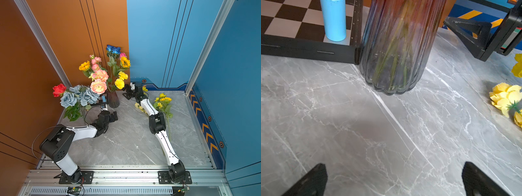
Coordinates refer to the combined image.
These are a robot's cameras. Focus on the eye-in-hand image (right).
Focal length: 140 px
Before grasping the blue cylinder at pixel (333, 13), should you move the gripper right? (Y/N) N
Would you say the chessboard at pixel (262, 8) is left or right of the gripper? Left
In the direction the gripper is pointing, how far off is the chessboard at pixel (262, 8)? About 17.5cm
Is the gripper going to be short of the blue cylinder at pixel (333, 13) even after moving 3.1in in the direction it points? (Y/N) Y
